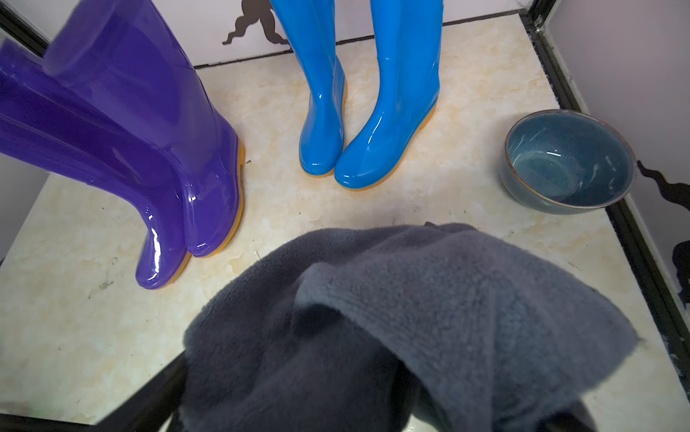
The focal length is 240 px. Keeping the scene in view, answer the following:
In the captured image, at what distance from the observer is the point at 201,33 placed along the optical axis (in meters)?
0.62

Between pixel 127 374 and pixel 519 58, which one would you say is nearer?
pixel 127 374

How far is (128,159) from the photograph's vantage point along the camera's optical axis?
37.0cm

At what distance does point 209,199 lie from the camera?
40.1 cm

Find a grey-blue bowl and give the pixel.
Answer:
[567, 165]

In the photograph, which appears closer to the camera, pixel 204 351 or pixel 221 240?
pixel 204 351

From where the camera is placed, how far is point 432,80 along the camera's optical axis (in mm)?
391

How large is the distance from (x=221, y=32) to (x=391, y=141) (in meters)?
0.55

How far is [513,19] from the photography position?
518 millimetres

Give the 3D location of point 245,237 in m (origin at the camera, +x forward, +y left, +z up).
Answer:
(0.428, 0.161, -0.048)

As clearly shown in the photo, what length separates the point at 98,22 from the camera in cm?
23.9

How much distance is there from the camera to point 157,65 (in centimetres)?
29.3

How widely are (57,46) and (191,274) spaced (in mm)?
314

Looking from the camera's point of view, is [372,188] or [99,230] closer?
[372,188]

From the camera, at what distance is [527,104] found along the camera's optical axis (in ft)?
1.41

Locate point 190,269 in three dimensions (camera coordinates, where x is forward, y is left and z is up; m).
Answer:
(0.424, 0.256, -0.100)

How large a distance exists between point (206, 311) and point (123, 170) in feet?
1.27

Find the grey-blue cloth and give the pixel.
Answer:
[391, 318]

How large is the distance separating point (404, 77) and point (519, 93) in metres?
0.25
